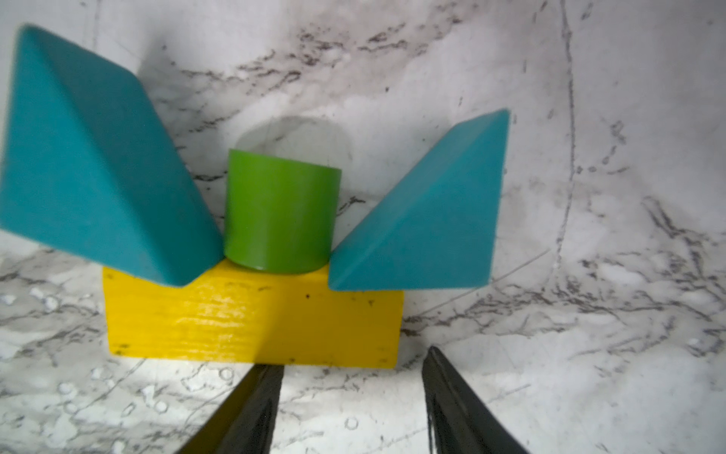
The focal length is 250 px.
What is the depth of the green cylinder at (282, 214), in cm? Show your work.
Real size: about 3.2 cm
Edges: (226, 207), (334, 222)
Size in the image = sqrt((334 - 226)^2 + (222 - 207)^2) = 109 px
Depth = focal length * real size / size in the image = 250 * 3.2 / 109 = 7.3 cm
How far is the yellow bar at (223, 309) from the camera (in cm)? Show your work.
Real size: about 8.7 cm
Edges: (105, 304), (400, 318)
Size in the image = sqrt((400 - 105)^2 + (318 - 304)^2) = 295 px
Depth = focal length * real size / size in the image = 250 * 8.7 / 295 = 7.4 cm
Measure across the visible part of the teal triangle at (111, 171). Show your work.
Real size: about 4.7 cm
Edges: (82, 256), (141, 85)
Size in the image = sqrt((141 - 82)^2 + (256 - 85)^2) = 181 px
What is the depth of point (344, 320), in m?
0.079
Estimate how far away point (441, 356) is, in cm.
8.6
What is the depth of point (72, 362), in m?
0.093
